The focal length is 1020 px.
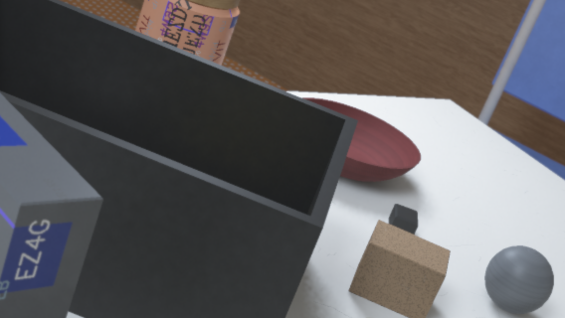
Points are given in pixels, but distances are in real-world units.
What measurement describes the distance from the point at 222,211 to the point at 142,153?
5.7 centimetres

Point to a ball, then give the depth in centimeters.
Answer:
[519, 279], 81.4 centimeters

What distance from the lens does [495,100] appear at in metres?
2.573

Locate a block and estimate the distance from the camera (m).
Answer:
(404,219), 0.895 m

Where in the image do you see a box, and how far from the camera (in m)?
(400, 271), 0.768 m

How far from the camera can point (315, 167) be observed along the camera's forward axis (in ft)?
2.565

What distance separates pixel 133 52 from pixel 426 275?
279mm

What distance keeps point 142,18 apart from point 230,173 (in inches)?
7.99

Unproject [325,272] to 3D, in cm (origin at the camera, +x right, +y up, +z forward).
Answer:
(3.4, -9.0, 79.8)

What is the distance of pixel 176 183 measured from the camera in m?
0.594

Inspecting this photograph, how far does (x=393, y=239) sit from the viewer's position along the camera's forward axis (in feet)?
2.569

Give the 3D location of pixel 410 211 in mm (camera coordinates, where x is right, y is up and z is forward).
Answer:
(115, -47, 914)

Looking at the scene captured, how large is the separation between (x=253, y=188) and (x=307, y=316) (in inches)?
4.71

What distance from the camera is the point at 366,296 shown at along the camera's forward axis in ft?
2.562

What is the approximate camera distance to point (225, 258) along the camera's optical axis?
23.86 inches

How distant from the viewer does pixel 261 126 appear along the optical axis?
0.778m

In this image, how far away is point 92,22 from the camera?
772 mm
